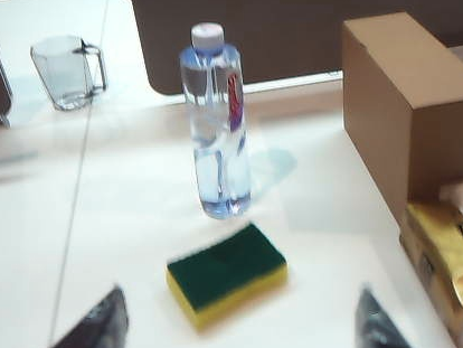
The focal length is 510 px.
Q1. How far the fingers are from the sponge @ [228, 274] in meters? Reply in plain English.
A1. Around 0.431 m, I'd say.

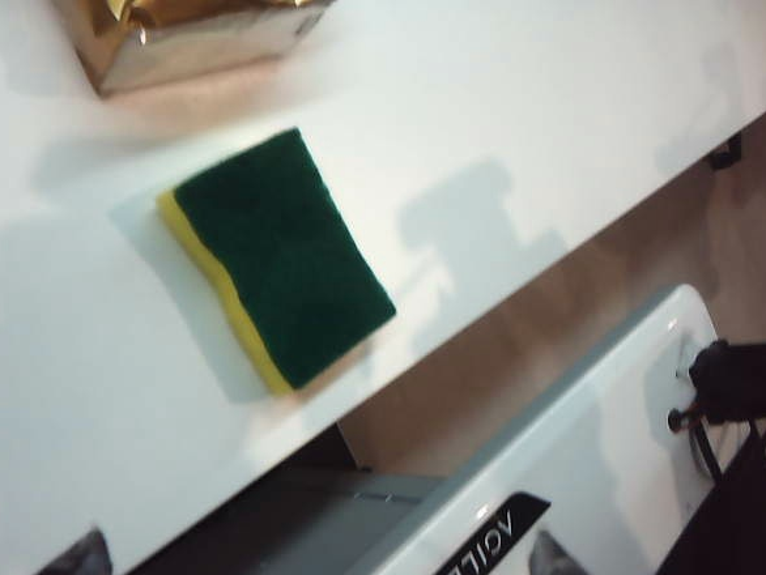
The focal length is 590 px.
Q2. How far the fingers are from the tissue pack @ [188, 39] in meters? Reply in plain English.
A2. Around 0.215 m, I'd say.

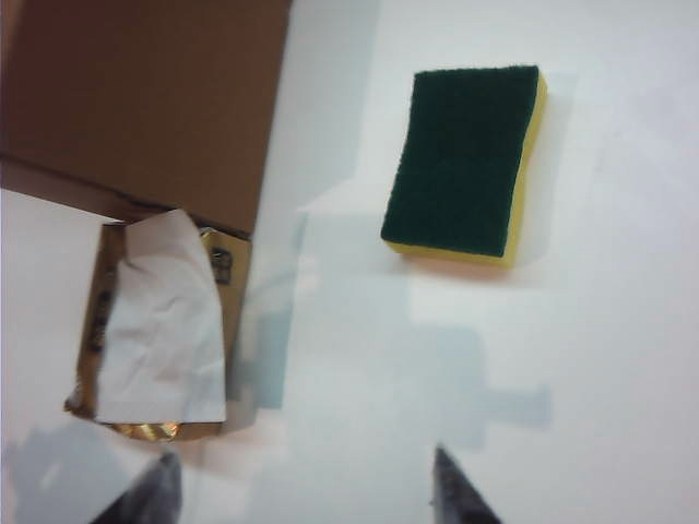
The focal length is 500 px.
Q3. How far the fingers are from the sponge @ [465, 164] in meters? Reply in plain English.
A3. Around 0.204 m, I'd say.

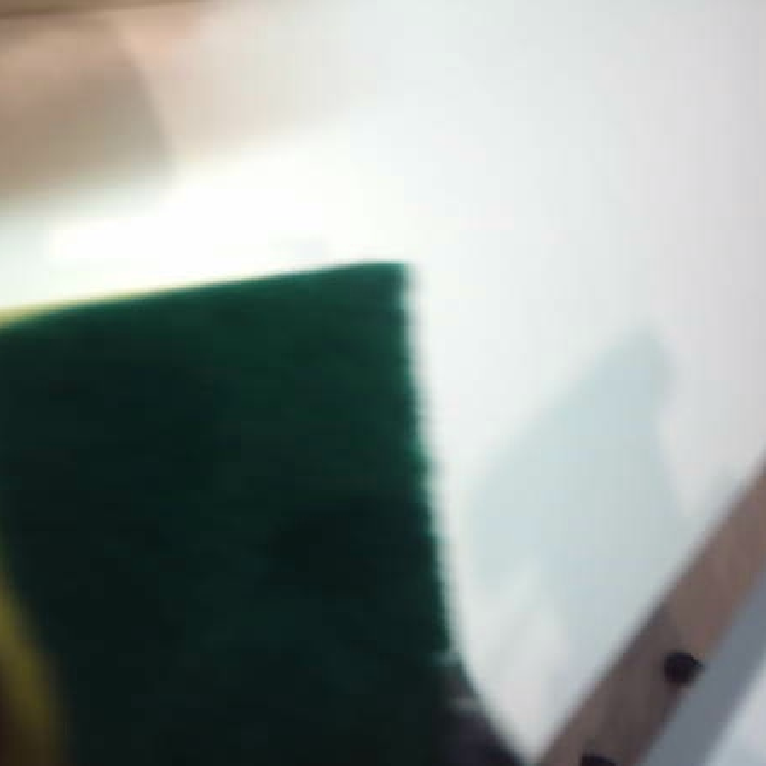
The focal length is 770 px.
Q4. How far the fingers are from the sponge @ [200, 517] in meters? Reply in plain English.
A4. Around 0.021 m, I'd say.

